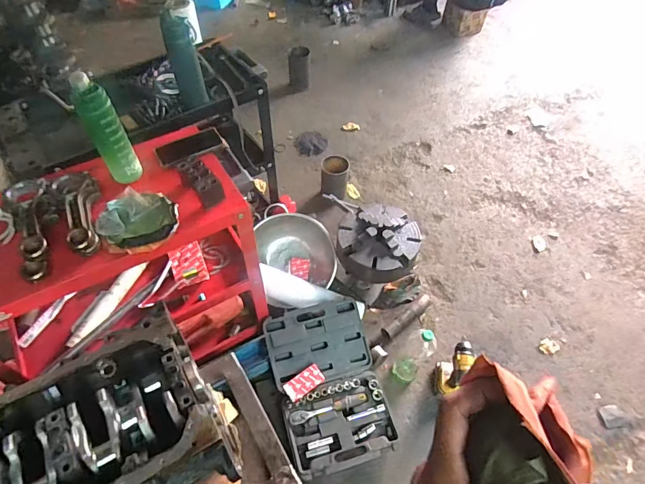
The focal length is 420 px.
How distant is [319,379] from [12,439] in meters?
0.851

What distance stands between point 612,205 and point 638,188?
262mm

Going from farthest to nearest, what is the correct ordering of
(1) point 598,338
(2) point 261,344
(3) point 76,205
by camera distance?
1. (1) point 598,338
2. (2) point 261,344
3. (3) point 76,205

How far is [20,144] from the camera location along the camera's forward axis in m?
1.076

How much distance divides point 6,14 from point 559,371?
8.193 feet

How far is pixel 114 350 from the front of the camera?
2.743 feet

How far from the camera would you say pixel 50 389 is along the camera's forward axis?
0.793 m

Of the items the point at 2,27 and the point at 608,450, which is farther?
the point at 2,27

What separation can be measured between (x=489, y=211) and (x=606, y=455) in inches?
41.98

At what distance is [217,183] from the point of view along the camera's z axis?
3.100 ft

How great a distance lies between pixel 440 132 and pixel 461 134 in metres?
0.121

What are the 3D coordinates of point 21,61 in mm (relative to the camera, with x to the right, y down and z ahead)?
(-1186, -713, 1643)

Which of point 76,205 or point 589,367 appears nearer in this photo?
point 76,205

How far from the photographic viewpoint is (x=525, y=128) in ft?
8.011

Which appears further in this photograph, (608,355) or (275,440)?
(608,355)

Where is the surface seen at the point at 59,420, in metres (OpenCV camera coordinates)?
(-0.475, 0.323, 0.753)

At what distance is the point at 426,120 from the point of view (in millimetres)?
2458

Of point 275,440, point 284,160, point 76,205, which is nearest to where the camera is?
point 76,205

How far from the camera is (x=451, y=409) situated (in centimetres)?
26.7

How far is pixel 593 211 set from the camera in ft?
6.764

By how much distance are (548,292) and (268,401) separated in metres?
1.223

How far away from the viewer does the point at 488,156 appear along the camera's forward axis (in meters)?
2.277

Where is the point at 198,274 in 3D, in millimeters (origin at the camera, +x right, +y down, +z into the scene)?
(-369, 97, 1245)
